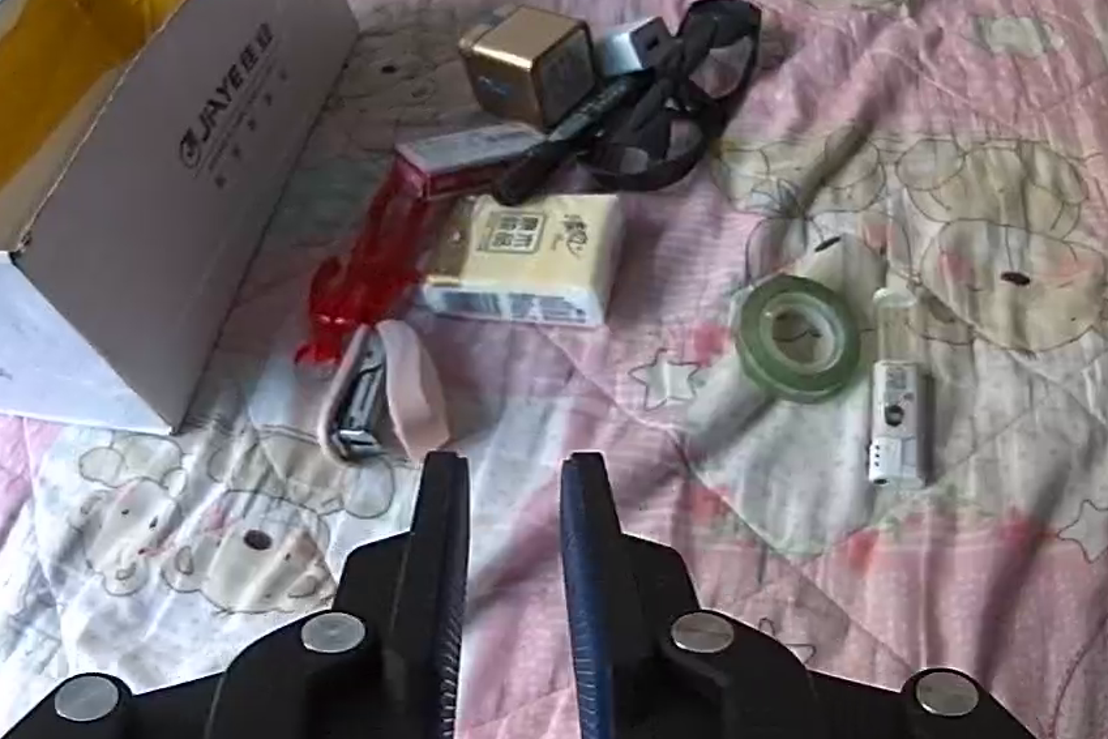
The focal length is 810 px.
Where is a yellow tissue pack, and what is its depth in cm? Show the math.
Location: (527, 260)
Edge pixels: (430, 254), (616, 262)
Apparent size = sqrt((616 - 430)**2 + (262 - 254)**2) = 186 px
Physical size ~ 7.9 cm
Depth = focal length * physical size / apparent size = 810 * 7.9 / 186 = 34.4 cm
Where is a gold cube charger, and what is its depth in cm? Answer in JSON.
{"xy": [525, 63], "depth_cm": 38.3}
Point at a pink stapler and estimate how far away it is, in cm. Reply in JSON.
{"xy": [383, 402], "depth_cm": 31.5}
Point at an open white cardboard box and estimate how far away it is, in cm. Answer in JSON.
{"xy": [242, 148], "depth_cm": 39.2}
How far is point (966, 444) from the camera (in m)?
0.250
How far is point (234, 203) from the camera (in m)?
0.387
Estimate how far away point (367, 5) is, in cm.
55.2
